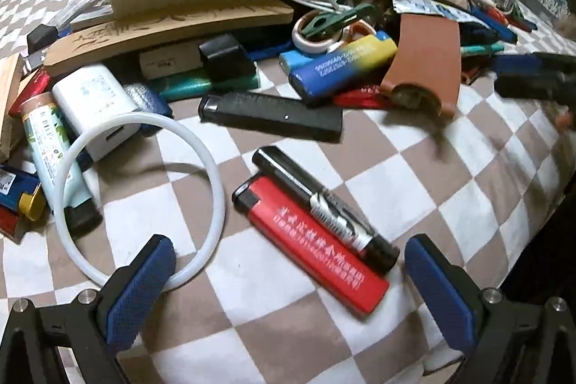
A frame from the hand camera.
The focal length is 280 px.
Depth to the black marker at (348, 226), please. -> Depth: 11.1 cm.
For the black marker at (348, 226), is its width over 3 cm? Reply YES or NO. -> NO
